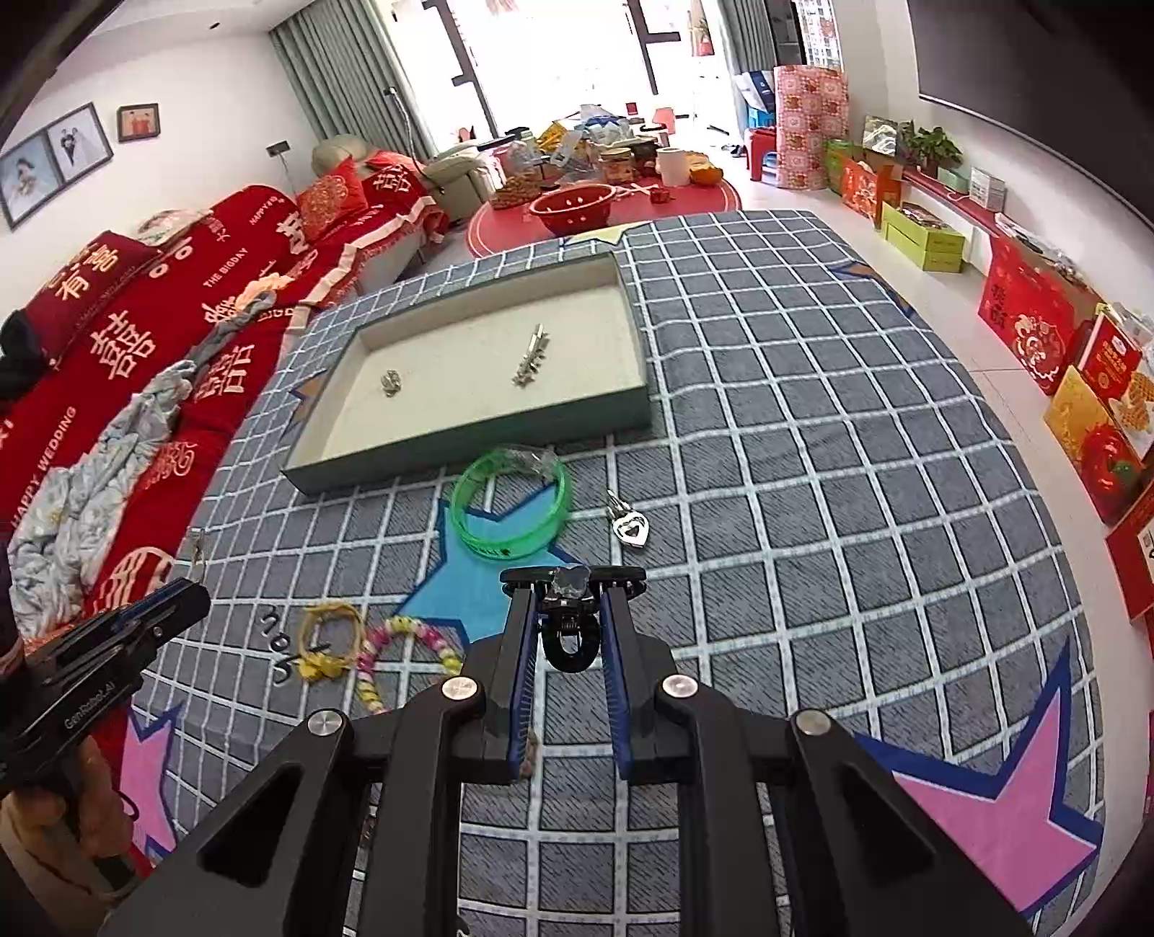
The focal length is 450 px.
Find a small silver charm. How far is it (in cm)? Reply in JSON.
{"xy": [631, 525], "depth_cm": 23.9}
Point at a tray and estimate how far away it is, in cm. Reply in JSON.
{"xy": [454, 349], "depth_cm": 39.4}
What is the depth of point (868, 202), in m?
1.402
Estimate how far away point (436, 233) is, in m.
2.084
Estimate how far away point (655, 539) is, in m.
0.233
